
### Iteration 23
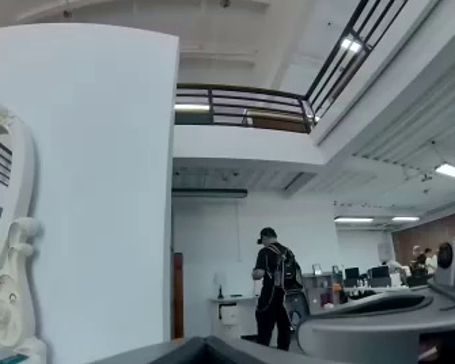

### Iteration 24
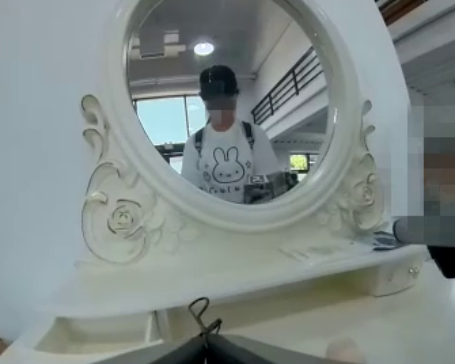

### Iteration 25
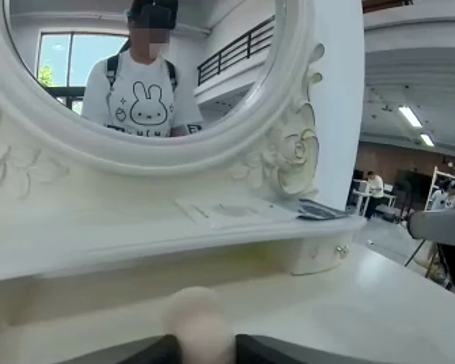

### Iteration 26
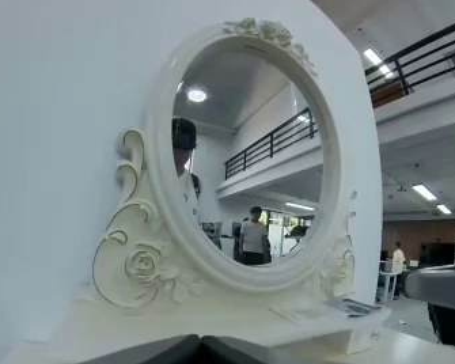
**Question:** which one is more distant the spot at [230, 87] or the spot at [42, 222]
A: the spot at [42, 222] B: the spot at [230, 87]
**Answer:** B

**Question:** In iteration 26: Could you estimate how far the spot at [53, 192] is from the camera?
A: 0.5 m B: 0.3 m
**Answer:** B

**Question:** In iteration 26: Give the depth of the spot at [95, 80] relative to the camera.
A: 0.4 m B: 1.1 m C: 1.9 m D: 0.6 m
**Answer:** A

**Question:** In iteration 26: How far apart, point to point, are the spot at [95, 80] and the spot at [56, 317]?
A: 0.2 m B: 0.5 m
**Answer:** B

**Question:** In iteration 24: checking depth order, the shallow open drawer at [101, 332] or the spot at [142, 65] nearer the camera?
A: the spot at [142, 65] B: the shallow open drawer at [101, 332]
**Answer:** B

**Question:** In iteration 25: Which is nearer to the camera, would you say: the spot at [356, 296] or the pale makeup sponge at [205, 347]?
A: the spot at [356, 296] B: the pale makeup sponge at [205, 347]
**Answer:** B

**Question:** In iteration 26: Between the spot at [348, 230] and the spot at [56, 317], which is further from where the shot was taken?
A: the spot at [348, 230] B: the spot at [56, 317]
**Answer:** A

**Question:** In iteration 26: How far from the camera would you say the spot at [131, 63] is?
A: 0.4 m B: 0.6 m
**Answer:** A

